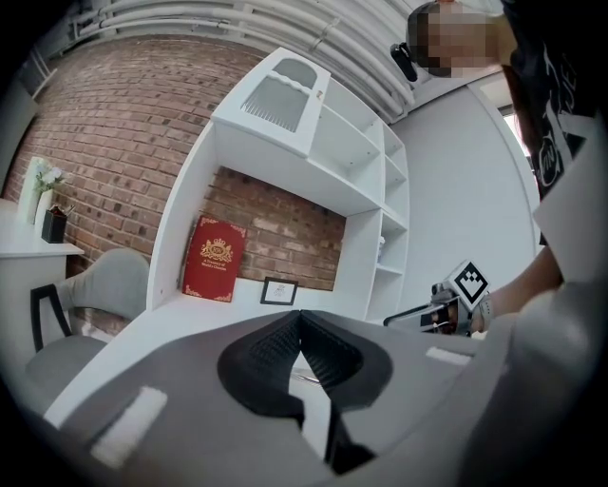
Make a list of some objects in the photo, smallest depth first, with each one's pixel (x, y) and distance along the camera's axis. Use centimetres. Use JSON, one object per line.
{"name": "white shelf cabinet", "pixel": [287, 125], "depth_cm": 37.3}
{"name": "red book", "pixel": [216, 248], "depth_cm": 44.7}

